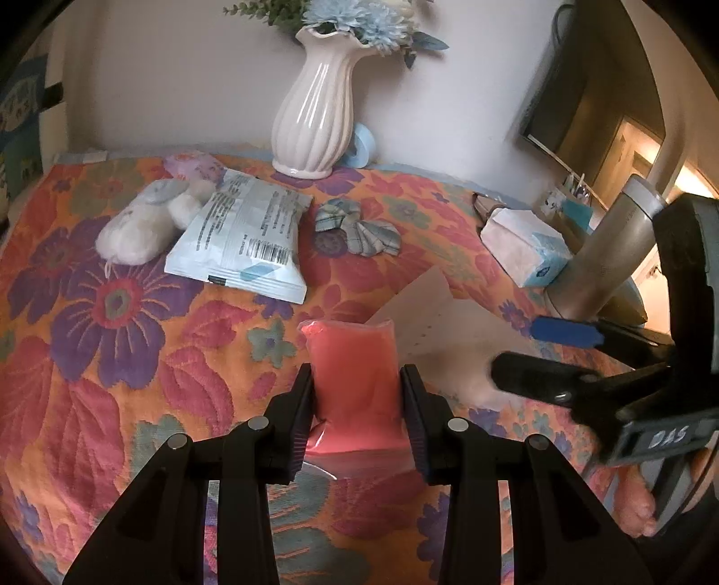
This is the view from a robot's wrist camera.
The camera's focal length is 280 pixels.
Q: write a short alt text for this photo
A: a black gripper holding a small coral pink bag over a flowery orange tablecloth.
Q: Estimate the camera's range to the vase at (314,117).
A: 8.8 inches.
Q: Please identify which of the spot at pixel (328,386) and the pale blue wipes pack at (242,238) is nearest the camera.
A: The spot at pixel (328,386).
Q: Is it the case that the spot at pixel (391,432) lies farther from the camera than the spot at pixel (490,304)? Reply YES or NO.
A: NO.
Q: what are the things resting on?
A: a colorful floral tablecloth
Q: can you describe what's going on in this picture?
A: a black gripper holds a clear bag with something coral pink in it, above a table with a bright floral cover. behind it are a pale blue and white packet, a white plush-looking item, a bow-shaped piece of fabric, a small carton and a metal cylinder, with a white vase of flowers at the back. a second black gripper-like device comes in from the right, with a hand near it.
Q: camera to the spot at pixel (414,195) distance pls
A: 13.2 inches.
